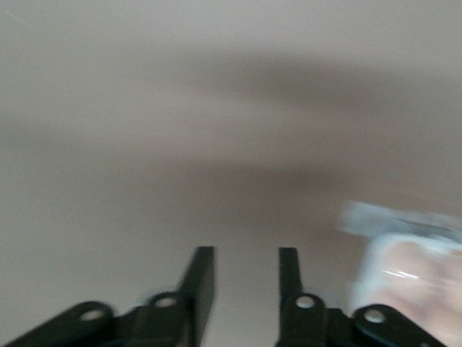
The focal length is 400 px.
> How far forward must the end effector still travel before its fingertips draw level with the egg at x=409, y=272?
17.0 cm
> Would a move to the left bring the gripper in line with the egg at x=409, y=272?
No
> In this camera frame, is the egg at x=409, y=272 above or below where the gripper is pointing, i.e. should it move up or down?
Down
